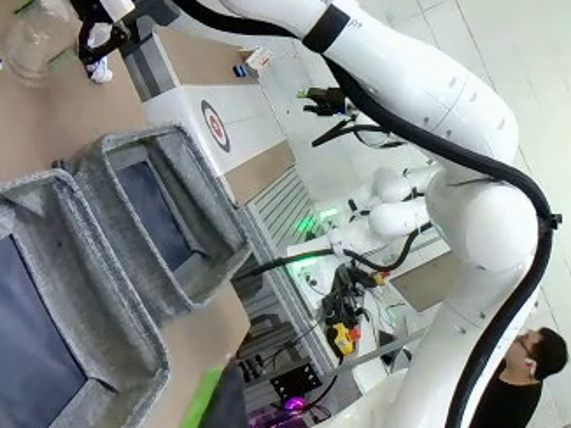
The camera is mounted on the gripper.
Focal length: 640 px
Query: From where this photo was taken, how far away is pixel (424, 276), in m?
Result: ~2.85 m
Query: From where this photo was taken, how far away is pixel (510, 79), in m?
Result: ~3.35 m
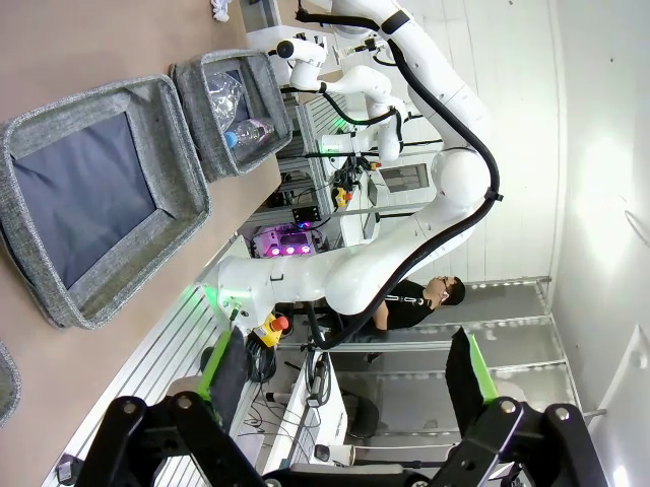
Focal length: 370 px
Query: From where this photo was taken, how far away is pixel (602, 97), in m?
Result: ~1.96 m
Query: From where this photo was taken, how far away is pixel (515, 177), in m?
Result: ~3.20 m
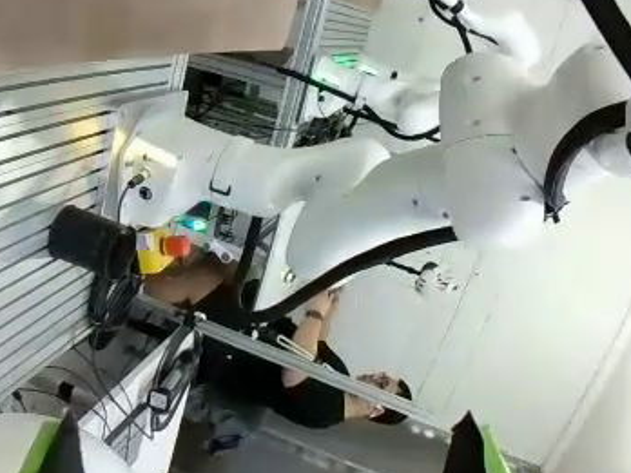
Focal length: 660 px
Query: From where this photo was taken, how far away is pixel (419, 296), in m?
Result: ~3.84 m
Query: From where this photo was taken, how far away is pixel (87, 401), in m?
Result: ~0.99 m
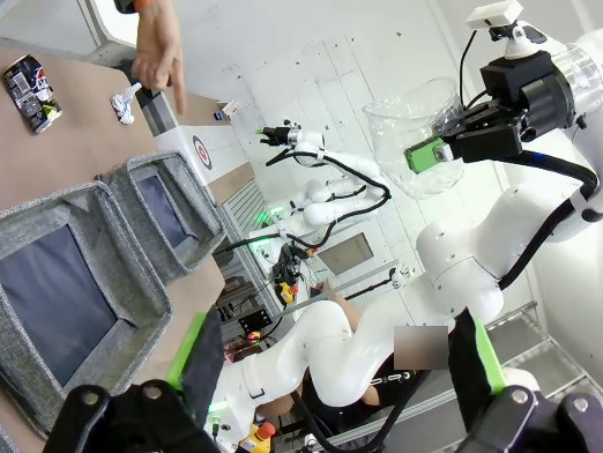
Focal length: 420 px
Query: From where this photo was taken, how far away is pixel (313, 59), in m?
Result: ~3.39 m
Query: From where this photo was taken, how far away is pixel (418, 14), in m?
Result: ~3.22 m
